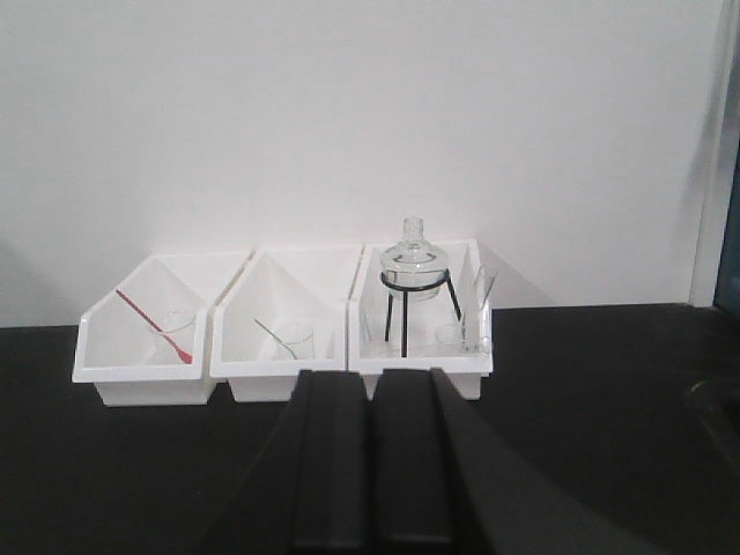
**How far away does the spot at column 312, row 60 sit from the point where this was shot in centimetres? Digits only.**
70.2

**Report the point-to-point distance between the spot at column 422, row 61 and the spot at column 111, row 489. [centimetres] Digits only.**
57.7

**depth of the spot at column 367, row 219 relative to the spot at column 417, row 334, how much more
[centimetres] Digits only.**
11.1

**Does the spot at column 177, row 185 or the spot at column 111, row 489 sit farther from the camera?**
spot at column 177, row 185

